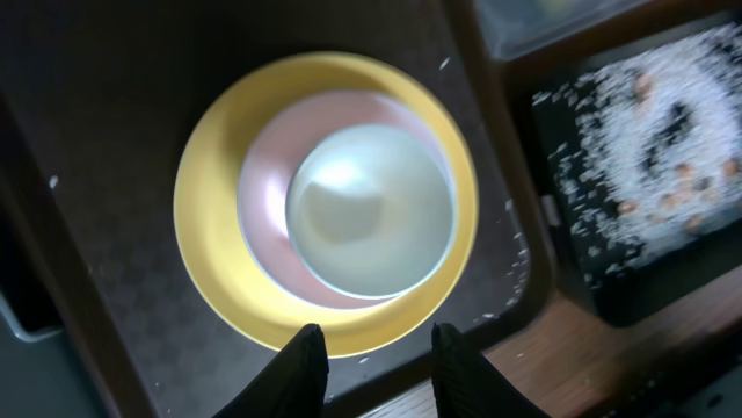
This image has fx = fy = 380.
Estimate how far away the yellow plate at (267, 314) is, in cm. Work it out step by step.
Actual size ≈ 18.6 cm
Edge pixels: (177, 182), (475, 224)
Apparent size = √((475 − 177)² + (224 − 182)²) = 301 px
Depth = focal length × actual size / apparent size = 380 × 18.6 / 301 = 23.5 cm
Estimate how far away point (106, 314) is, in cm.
21.9
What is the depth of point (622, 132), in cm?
30.1
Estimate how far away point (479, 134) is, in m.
0.272
